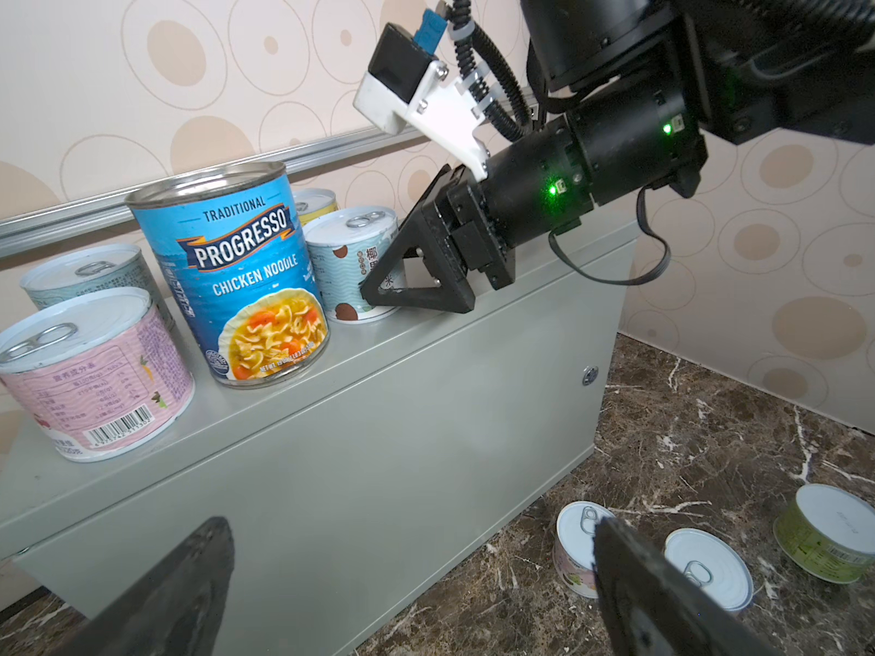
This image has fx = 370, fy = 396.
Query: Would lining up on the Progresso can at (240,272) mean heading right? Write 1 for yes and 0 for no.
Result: 0
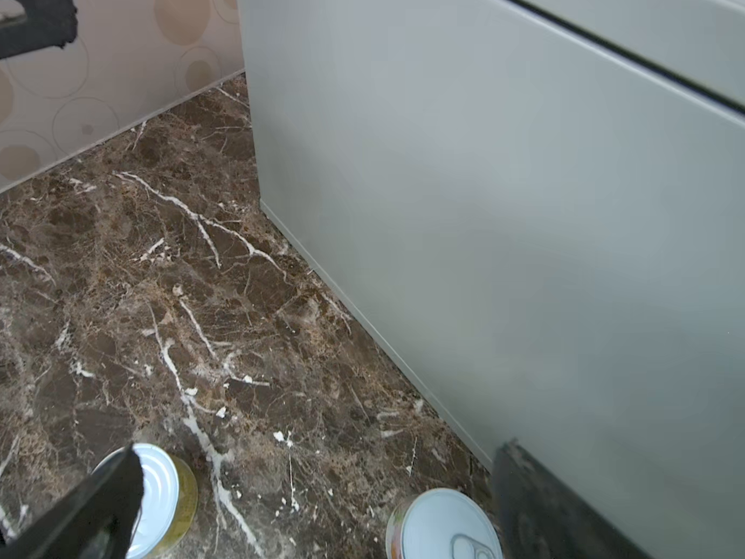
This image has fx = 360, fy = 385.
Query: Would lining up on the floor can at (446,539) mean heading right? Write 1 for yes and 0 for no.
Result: 1
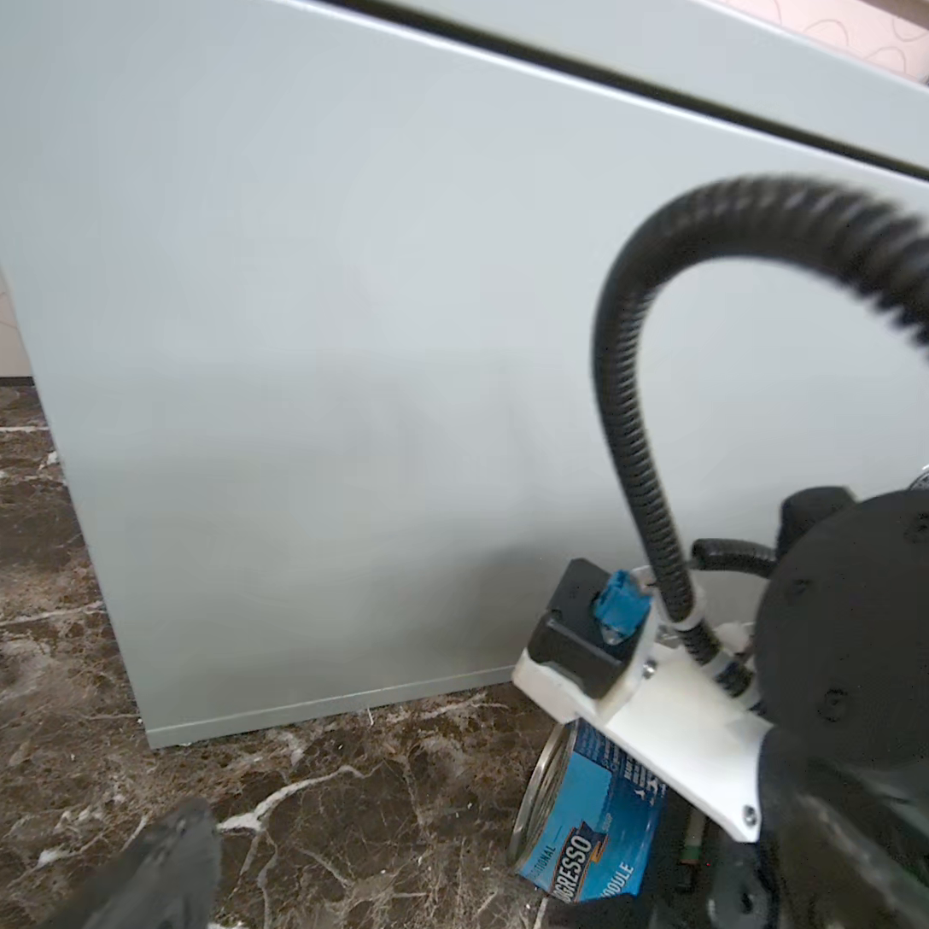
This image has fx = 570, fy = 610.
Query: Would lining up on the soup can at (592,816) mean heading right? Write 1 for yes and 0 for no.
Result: 1
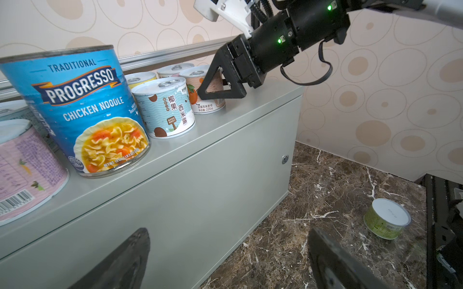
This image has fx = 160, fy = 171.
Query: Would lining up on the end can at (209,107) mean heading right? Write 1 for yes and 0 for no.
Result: 0
